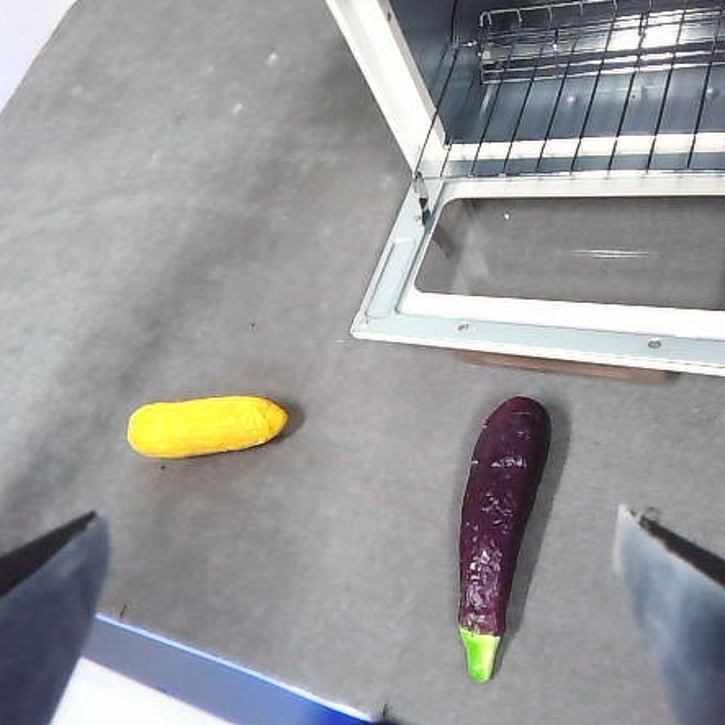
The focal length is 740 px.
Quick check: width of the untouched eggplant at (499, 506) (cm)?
3.5 centimeters

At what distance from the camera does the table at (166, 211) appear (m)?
0.738 meters

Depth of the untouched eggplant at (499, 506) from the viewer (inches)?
17.2 inches

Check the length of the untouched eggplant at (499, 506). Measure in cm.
15.7 centimeters

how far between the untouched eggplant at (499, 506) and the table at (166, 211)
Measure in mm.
480 millimeters

